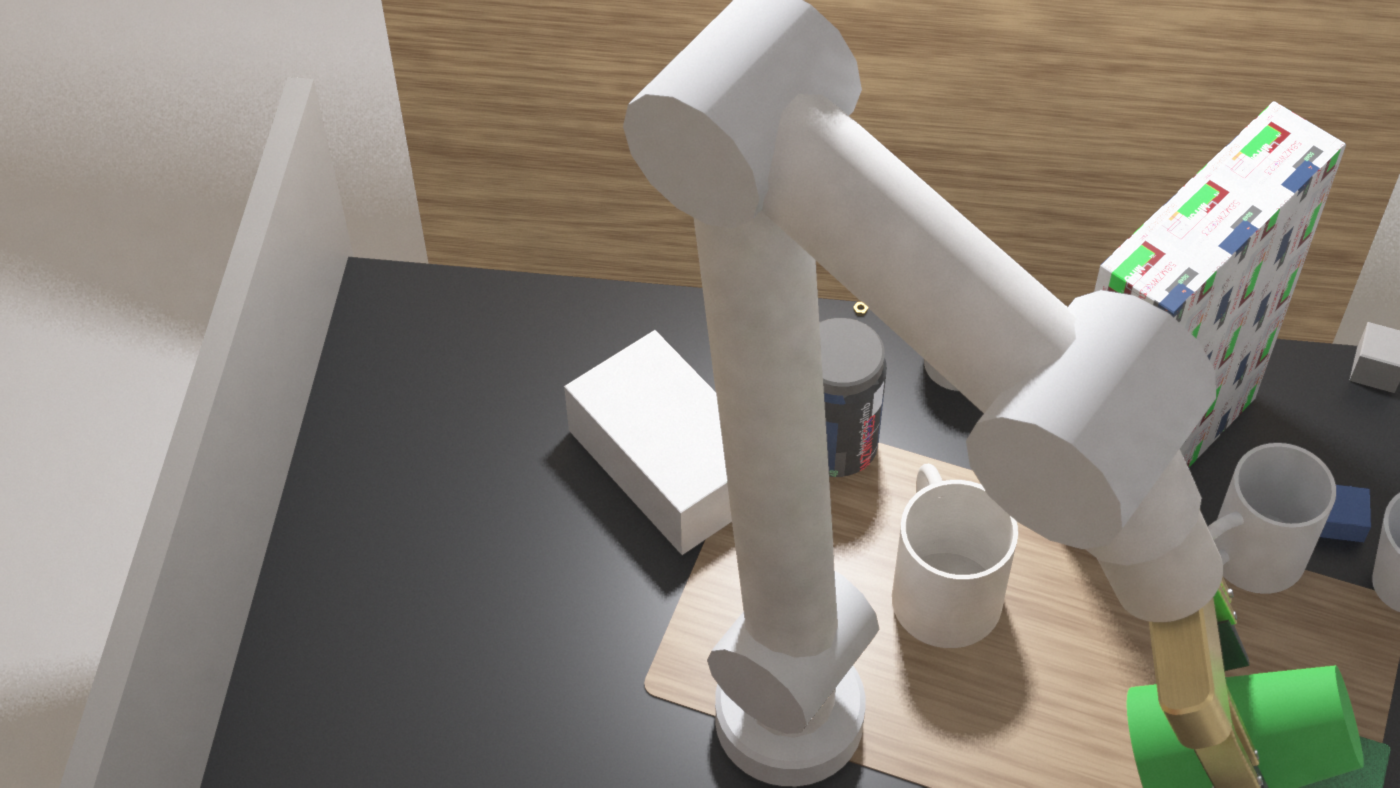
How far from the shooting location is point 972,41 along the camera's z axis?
5.852 ft

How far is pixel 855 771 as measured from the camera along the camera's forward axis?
56.85 inches

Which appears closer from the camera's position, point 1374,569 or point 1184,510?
point 1184,510

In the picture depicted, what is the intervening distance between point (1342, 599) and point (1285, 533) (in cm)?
10.1

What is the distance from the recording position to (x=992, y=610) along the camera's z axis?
147.4cm

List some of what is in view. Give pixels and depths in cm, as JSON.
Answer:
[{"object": "box", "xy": [656, 437], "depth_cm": 153.3}]

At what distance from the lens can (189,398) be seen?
1393mm

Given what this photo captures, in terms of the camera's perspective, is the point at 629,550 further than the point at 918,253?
Yes

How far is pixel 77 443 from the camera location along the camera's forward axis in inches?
92.36

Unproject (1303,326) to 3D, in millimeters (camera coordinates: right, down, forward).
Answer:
(588, -66, 2040)

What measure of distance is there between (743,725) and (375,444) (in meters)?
0.381

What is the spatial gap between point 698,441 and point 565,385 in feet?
0.505

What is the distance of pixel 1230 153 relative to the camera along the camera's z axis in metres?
1.381

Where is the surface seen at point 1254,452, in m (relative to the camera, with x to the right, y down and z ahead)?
(0.393, 0.041, 1.484)

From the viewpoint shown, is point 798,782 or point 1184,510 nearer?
point 1184,510

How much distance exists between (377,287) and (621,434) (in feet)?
0.931

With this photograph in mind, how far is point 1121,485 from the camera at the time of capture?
2.927 ft

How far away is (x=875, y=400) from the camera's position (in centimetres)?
151.4
